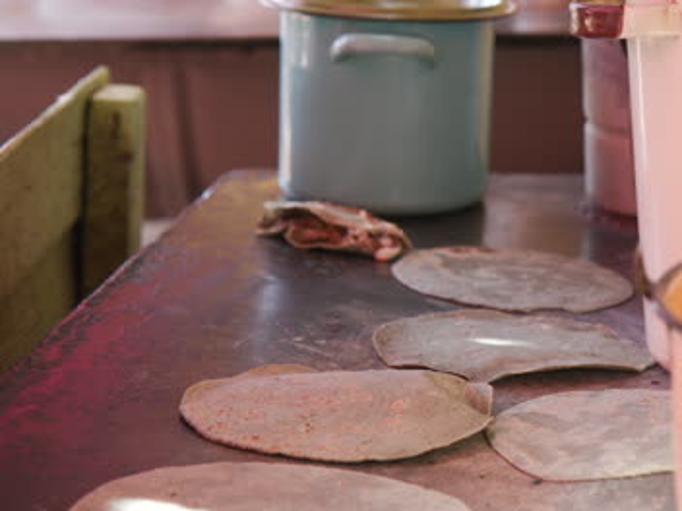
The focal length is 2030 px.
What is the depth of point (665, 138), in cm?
155.9
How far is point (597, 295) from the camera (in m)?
1.88
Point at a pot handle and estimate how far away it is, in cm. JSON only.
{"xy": [382, 47], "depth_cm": 210.4}
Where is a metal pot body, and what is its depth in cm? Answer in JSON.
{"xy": [384, 111], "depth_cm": 213.8}
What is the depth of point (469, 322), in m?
1.78
